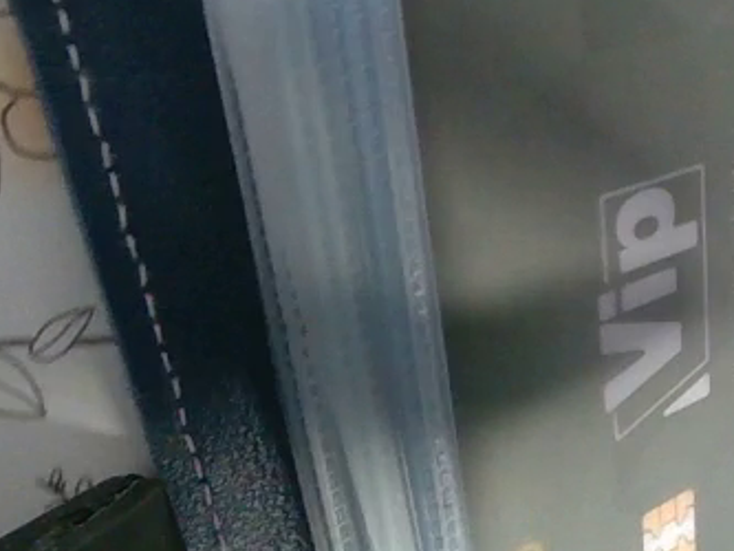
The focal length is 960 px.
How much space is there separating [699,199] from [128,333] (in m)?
0.060

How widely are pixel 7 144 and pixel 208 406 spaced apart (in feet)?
0.099

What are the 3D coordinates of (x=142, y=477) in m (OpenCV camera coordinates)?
(-0.021, 0.020, 0.105)

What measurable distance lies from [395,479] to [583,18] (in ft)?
0.161

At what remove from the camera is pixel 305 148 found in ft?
0.278

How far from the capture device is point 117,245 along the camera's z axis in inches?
3.70

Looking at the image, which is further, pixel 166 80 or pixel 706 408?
pixel 706 408

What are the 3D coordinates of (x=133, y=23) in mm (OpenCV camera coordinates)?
(-20, -22, 88)

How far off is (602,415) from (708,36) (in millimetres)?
43

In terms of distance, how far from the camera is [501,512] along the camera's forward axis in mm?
104

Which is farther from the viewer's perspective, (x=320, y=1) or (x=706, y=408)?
(x=706, y=408)

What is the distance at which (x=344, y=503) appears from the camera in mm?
101

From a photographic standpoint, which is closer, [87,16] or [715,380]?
[87,16]

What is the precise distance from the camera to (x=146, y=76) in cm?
8.9

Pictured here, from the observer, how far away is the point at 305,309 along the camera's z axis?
91mm

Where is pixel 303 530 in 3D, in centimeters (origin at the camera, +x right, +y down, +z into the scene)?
(-0.6, 2.6, 10.6)

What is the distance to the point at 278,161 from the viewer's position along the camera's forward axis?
0.086 metres

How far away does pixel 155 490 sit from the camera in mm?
101

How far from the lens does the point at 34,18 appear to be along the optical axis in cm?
8.7
